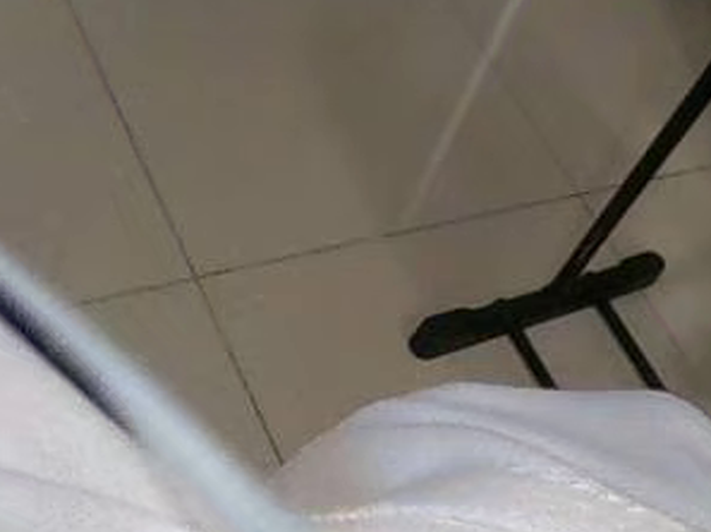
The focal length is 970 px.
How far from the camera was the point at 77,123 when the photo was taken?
3.672 feet

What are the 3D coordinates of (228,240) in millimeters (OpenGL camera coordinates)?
(-132, 24, -1071)

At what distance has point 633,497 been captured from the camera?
0.10 m

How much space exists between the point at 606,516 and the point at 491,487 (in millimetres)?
12

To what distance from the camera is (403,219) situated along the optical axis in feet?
3.73

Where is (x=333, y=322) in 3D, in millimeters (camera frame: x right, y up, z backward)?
(-20, -62, -1040)

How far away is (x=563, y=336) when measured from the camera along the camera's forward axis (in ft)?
3.60

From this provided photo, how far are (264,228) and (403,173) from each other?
0.19 metres

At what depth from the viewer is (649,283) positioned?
117.0 centimetres

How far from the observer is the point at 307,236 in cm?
109.5

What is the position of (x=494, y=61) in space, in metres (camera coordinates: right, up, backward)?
(0.192, 0.277, -1.322)

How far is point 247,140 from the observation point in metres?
1.15

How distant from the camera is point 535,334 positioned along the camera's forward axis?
109.1cm

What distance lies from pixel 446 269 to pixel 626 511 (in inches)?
40.05

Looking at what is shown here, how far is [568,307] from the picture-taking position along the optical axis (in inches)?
43.78
